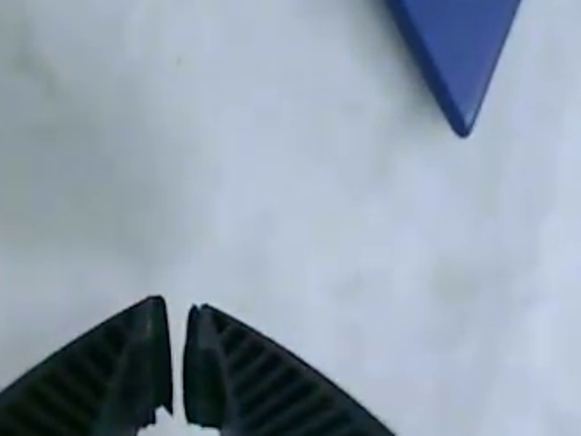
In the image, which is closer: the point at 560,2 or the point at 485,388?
the point at 560,2

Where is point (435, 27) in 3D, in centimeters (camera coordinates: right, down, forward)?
(2.1, -2.8, 11.7)

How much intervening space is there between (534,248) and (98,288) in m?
0.075

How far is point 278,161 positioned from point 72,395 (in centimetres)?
5.1

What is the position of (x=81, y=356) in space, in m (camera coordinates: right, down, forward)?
(-0.029, 0.020, 0.109)

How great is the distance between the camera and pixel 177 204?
13.1 centimetres

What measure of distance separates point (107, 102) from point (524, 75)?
66 millimetres

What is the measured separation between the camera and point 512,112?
0.425ft

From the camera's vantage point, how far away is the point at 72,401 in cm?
10.0

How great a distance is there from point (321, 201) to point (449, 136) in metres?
0.023

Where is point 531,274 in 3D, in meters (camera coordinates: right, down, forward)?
(0.041, 0.010, 0.140)

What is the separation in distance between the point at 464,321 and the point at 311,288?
0.028 m

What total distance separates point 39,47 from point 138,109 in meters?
0.018

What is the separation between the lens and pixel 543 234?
5.43 inches

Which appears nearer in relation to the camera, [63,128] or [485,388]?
[63,128]

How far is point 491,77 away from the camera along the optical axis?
0.395ft

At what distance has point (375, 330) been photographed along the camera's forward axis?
142 millimetres

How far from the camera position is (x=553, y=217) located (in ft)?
0.449

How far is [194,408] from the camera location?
0.384 ft

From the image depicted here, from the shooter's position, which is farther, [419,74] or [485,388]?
[485,388]

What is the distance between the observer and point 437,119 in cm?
12.9
